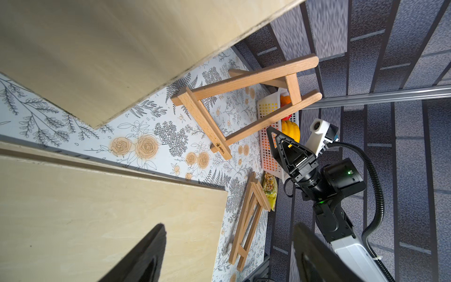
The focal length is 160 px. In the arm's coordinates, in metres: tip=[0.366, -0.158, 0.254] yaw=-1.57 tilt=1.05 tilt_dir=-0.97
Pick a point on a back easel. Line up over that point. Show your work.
Back easel: at (279, 75)
Going straight down, the gripper lands at: (99, 184)
Error right in the image: about 0.194 m
Error up in the image: about 0.163 m
Image right, in the arm's axes = (cos(yaw), sin(yaw)) = (cos(-1.57), sin(-1.57)) = (0.001, -1.000)
Image up, in the arm's axes = (-sin(yaw), cos(yaw)) = (1.000, 0.001)
Move = error right * image right + error up * image up = 0.194 * (0.001, -1.000) + 0.163 * (1.000, 0.001) = (0.163, -0.194) m
New position = tip + move = (0.366, -0.158) + (0.163, -0.194) = (0.529, -0.352) m
Distance to move = sqrt(0.163^2 + (-0.194)^2) = 0.253 m
Lined up before the move (within 0.02 m)? 0.253 >= 0.02, so no
